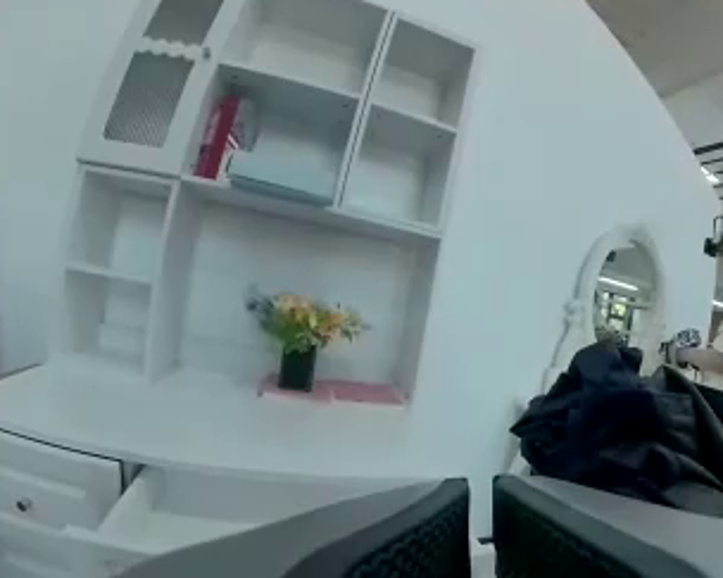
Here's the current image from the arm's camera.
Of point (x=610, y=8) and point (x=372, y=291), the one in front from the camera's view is point (x=372, y=291).
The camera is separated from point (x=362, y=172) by 46.2 inches.
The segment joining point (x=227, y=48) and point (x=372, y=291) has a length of 32.1 inches.
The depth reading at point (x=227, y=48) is 34.9 inches.
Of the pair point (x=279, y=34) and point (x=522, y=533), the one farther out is point (x=279, y=34).
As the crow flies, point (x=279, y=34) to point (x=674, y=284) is 84.1 inches.
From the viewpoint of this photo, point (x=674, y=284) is 56.5 inches away.
